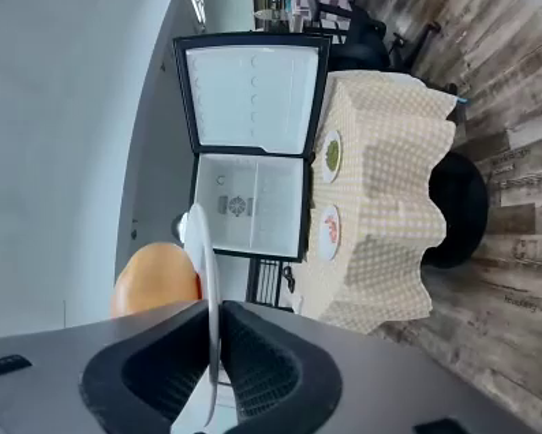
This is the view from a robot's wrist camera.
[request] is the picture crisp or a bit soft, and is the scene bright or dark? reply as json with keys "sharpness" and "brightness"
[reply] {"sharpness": "a bit soft", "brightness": "bright"}
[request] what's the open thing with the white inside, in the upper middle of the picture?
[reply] it looks like a small fridge or cooler with its door or lid open.
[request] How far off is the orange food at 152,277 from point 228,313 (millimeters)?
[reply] 56 mm
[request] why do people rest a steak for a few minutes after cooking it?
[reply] so it keeps more of its juices
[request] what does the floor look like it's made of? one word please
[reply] wood
